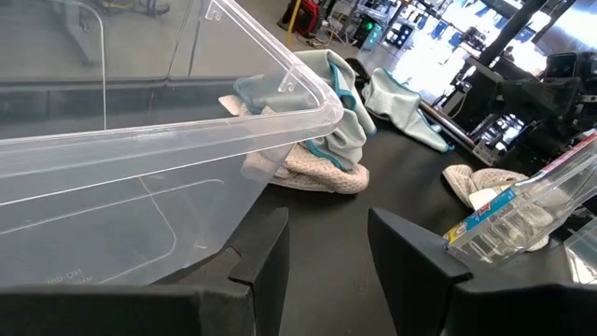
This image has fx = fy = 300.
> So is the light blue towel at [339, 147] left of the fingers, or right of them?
right
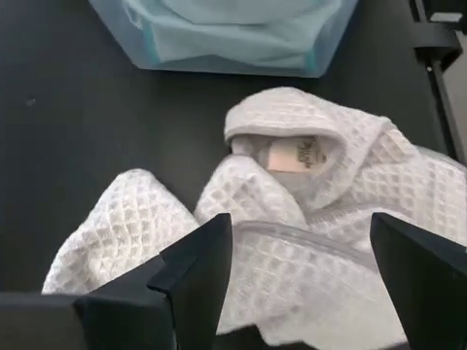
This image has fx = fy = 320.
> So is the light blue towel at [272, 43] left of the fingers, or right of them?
left
